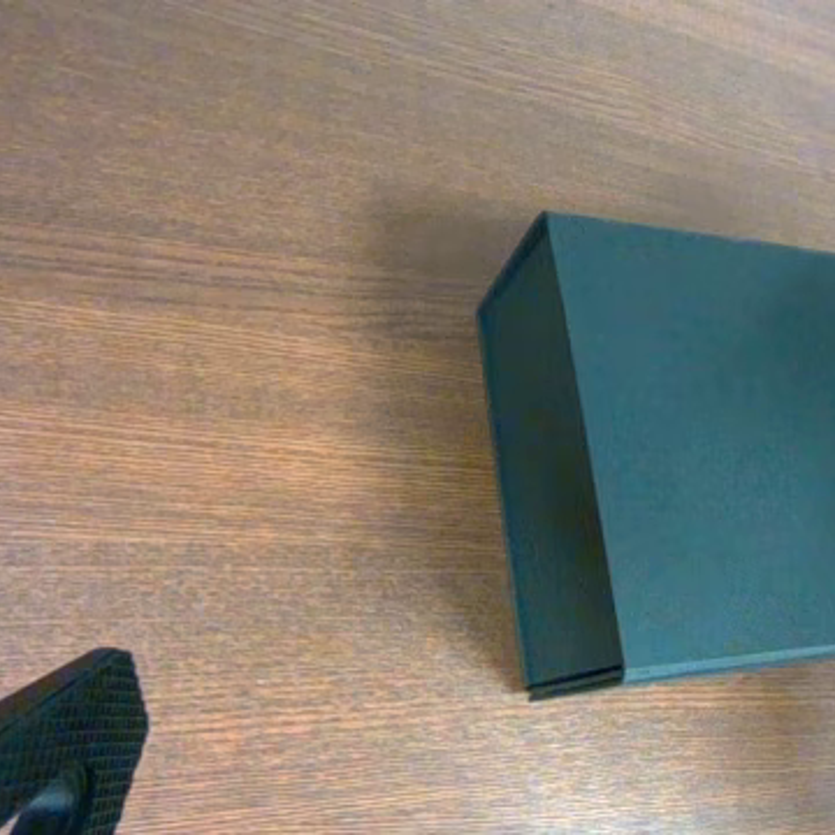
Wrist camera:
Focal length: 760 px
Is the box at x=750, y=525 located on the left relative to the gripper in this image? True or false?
false
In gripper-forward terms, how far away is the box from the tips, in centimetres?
~16.4 cm
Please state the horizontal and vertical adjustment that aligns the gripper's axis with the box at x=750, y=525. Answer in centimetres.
right: 9.2 cm; down: 8.7 cm
